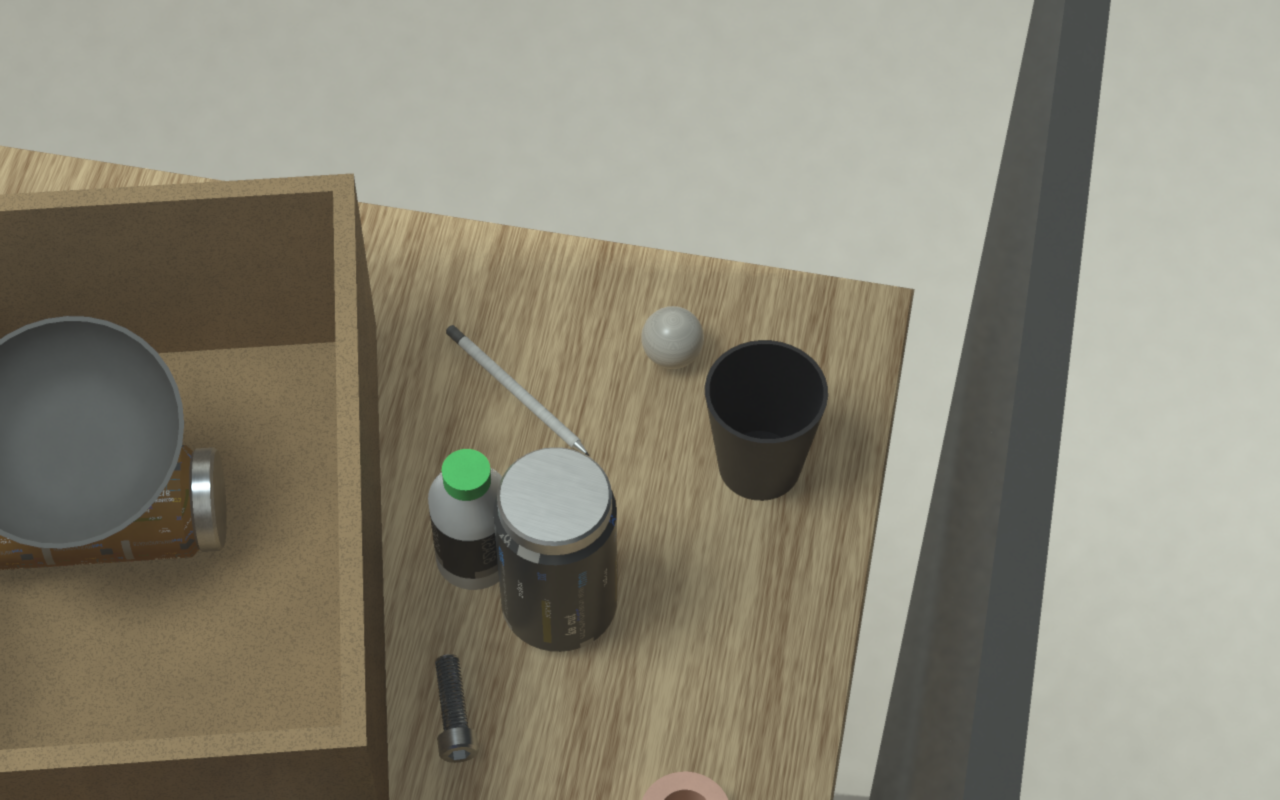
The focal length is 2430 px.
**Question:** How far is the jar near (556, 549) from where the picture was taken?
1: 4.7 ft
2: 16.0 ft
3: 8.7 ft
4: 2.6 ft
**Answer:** 1

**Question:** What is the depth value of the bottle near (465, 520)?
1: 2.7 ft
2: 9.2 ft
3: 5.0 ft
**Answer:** 3

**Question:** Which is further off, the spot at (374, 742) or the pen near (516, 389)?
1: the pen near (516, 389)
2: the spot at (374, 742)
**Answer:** 1

